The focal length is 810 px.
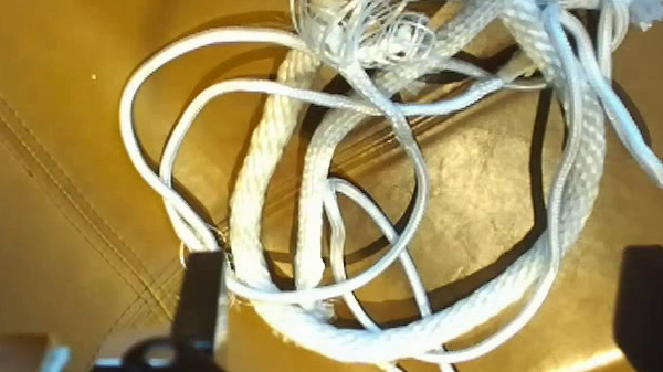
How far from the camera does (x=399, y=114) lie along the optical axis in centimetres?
41.9

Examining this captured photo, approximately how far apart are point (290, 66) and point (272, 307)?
0.460ft

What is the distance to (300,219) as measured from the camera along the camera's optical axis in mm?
444

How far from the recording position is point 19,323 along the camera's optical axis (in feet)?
1.202

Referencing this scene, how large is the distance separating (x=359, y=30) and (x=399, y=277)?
149 mm

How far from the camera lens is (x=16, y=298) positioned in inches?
14.51

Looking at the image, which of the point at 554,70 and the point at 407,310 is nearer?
the point at 554,70

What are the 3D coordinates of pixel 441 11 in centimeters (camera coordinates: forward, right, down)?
(39.6, 5.2, -8.4)

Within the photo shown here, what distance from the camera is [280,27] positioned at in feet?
1.303

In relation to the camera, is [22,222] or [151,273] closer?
[22,222]

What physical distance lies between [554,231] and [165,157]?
0.683ft

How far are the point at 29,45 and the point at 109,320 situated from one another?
0.147 meters

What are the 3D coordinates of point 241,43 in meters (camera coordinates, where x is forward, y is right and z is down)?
(0.401, -0.045, -0.071)

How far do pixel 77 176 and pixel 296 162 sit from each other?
114mm

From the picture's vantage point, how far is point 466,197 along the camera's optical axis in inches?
17.67

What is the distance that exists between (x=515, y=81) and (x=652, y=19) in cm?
7.0

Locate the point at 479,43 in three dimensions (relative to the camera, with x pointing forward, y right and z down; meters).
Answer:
(0.408, 0.072, -0.071)

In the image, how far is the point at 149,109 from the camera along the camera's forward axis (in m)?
0.411

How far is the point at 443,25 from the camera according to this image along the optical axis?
1.304 feet

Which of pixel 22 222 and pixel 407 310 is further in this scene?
pixel 407 310

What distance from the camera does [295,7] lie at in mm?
392
